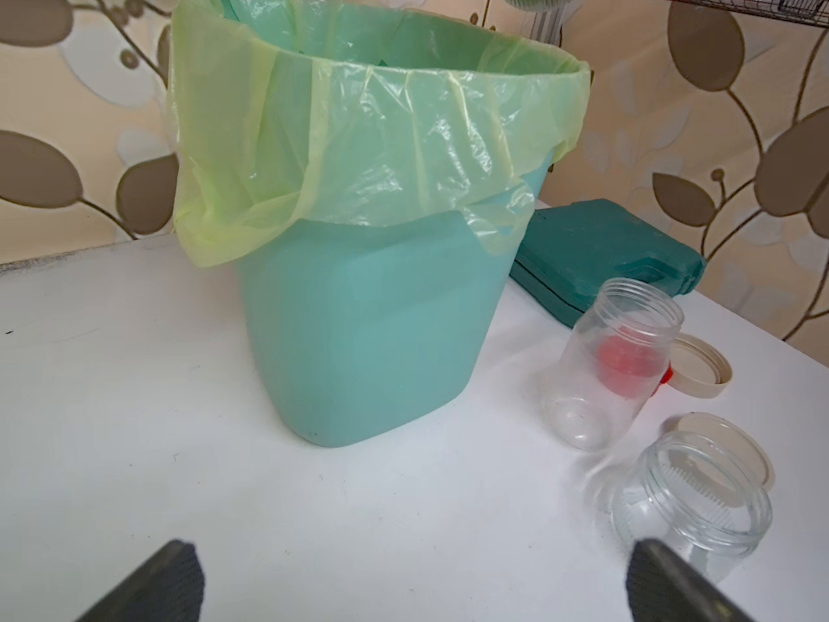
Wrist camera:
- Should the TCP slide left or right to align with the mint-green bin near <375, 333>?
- Left
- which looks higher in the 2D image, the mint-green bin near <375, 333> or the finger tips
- The mint-green bin near <375, 333>
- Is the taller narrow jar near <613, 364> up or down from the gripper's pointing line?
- Down
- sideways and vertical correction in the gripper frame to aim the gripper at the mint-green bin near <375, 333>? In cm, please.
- 2.5 cm left; 4.5 cm down
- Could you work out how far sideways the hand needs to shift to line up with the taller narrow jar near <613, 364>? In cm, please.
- 14.9 cm right
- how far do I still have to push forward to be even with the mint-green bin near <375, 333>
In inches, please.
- 6.9 in
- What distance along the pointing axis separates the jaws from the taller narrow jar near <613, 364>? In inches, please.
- 8.5 in
